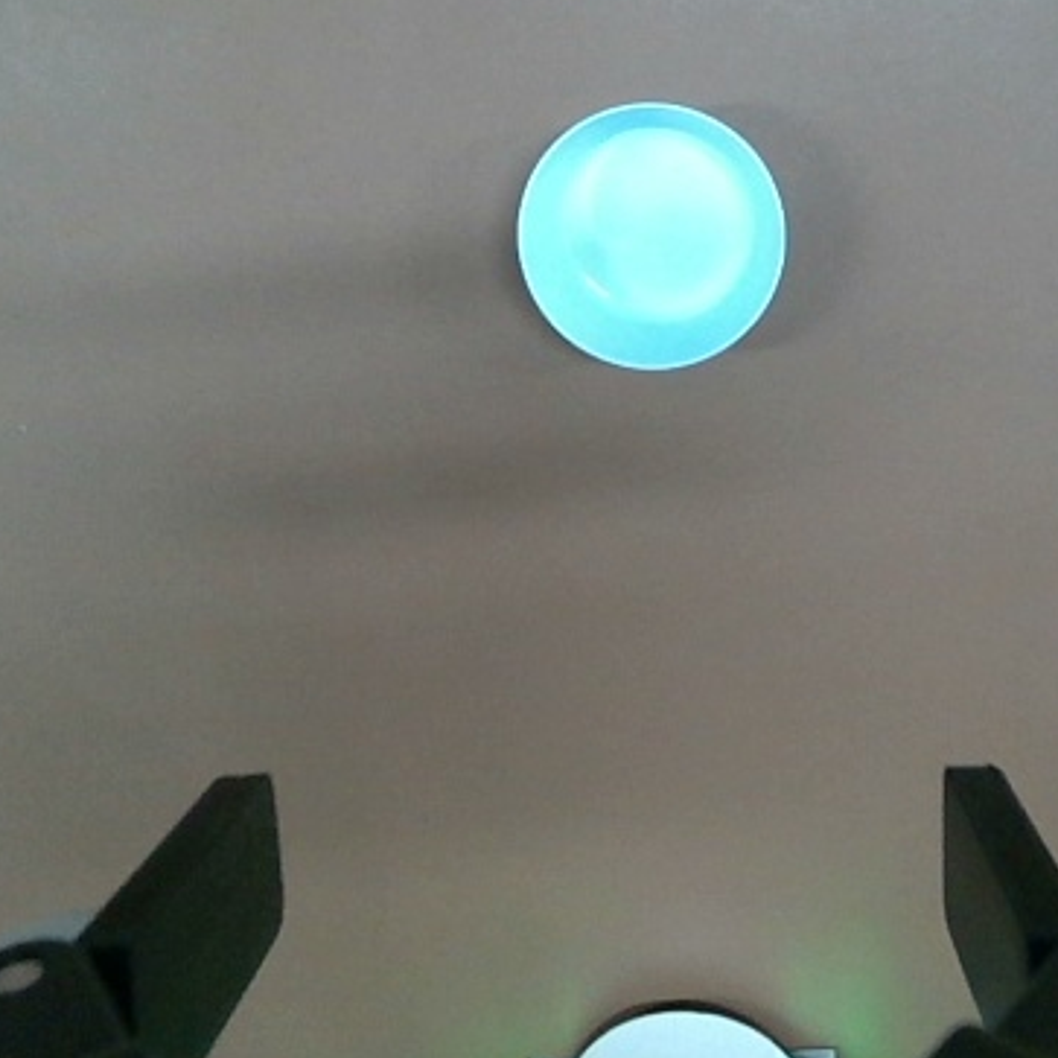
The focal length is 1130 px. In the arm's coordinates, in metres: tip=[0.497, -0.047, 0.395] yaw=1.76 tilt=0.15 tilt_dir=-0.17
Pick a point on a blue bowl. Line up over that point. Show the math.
Blue bowl: pixel (654, 240)
Going straight down, the gripper lands at: (699, 285)
Gap right in the picture ≈ -0.022 m
Gap up in the picture ≈ 0.023 m
Picture right, in the arm's axes = (cos(yaw), sin(yaw)) = (cos(1.76), sin(1.76)) = (-0.188, 0.982)
Picture up, in the arm's axes = (-sin(yaw), cos(yaw)) = (-0.982, -0.188)
Move = gap right × picture right + gap up × picture up = -0.022 × (-0.188, 0.982) + 0.023 × (-0.982, -0.188) = (-0.018, -0.026) m
Target = tip + move = (0.497, -0.047) + (-0.018, -0.026) = (0.479, -0.073) m
Distance to move = √((-0.018)² + (-0.026)²) = 0.032 m
Lined up to begin with (within 0.02 m)? 0.032 ≥ 0.02, so no
